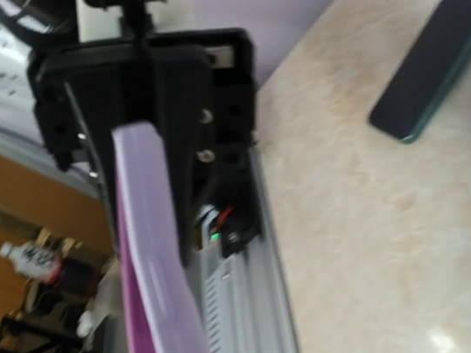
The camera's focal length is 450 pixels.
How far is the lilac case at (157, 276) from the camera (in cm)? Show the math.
Real span ≈ 1.2 cm
Endpoints: (138, 281), (183, 271)
Span in pixels = √((183 - 138)² + (281 - 271)²) = 46 px
Depth = focal length · real span / span in pixels = 450 · 1.2 / 46 = 11.7 cm
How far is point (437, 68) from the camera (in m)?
0.351
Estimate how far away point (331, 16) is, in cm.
58.0
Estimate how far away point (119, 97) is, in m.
0.164
